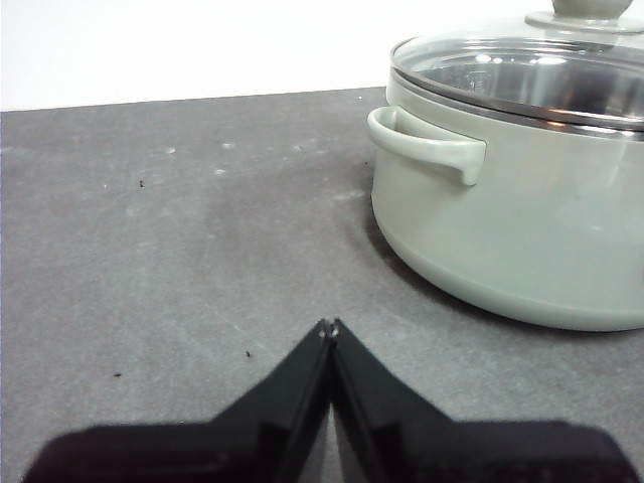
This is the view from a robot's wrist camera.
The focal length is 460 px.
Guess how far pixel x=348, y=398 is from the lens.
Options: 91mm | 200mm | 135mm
91mm
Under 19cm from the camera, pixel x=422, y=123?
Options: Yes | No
No
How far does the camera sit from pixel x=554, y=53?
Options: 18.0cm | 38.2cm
38.2cm
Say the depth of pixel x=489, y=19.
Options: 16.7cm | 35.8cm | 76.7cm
76.7cm
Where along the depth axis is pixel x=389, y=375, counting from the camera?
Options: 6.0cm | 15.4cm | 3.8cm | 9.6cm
9.6cm
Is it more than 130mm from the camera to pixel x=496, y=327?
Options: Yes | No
Yes
